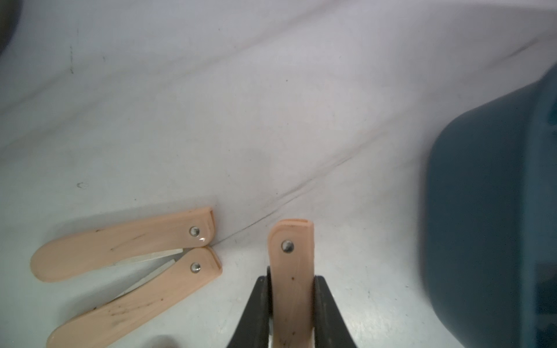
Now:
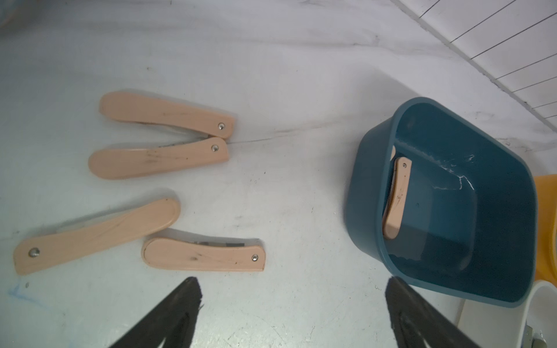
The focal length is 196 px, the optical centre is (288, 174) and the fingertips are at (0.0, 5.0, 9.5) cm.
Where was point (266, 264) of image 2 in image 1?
out of view
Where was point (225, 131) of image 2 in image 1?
[203, 234]
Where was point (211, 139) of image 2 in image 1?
[188, 254]
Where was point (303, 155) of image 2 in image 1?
[334, 215]
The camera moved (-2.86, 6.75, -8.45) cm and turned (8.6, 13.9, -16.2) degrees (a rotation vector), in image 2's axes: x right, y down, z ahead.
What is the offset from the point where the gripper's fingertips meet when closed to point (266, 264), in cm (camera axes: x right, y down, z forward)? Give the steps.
In image 1: out of view, so can't triangulate
Depth by eye ~ 19.0 cm
Right of the camera ~ -2.1 cm
Down from the camera ~ 8.1 cm
From the fingertips = (right, down, depth) - fingertips = (-2.1, 8.1, 19.0) - (0.0, 5.0, 9.5) = (-2.1, 3.1, 9.5) cm
Between the fingers? no
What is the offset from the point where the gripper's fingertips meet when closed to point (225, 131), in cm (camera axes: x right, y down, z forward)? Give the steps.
In image 1: (203, 234)
Lens distortion: small
Without the rotation = (203, 234) rotated by (-8.6, -13.9, 16.2) degrees = (109, 241)
Shift in x = 109 - 225 = -116 px
Pixels from centre = 109 - 288 = -179 px
Depth = (focal length * move right - pixels from centre * move ahead) / shift = (196 * (-2.86) - (-179) * (-8.45)) / (-116) = (-560.56 - 1512.55) / (-116) = -2073.11 / (-116) = 17.9 cm
Right of the camera ~ -5.7 cm
Down from the camera ~ -3.7 cm
From the fingertips = (right, down, depth) - fingertips = (-5.7, -3.7, 17.9) - (0.0, 5.0, 9.5) = (-5.7, -8.7, 8.4) cm
Between the fingers? no
